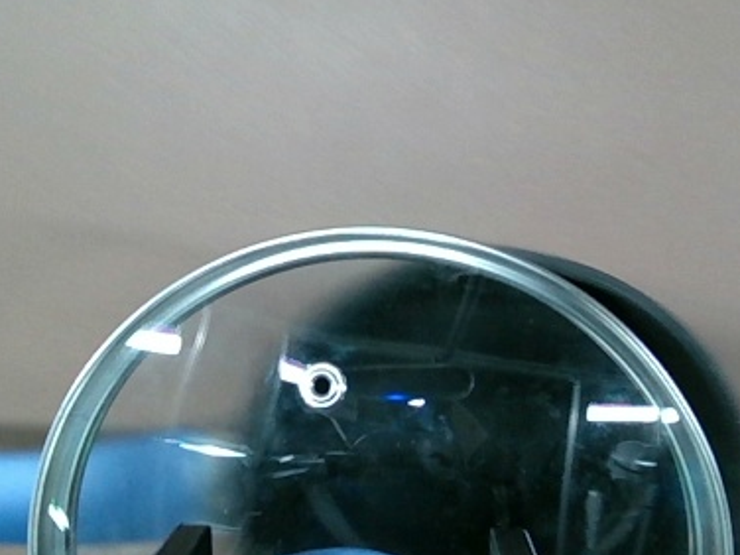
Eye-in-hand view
(1) Depth estimate for the pot @ (691, 369), please.
A) 461 mm
B) 314 mm
Solution: B
(2) Does pixel (235, 524) lie farther from the camera than pixel (681, 286)?
A) Yes
B) No
Solution: B
(3) Tell me the distance from the camera to pixel (412, 282).
A) 265 mm
B) 64 mm
C) 130 mm
D) 541 mm
Solution: A
(4) What's the camera depth reading for pixel (75, 445)?
A) 27 mm
B) 52 mm
C) 102 mm
D) 200 mm
Solution: D
(5) Need depth of pixel (197, 260) from the camera.
A) 655 mm
B) 326 mm
Solution: B
(6) I want to know how far pixel (624, 97) is from the camera.
A) 2139 mm
B) 1113 mm
C) 579 mm
D) 301 mm
Solution: D
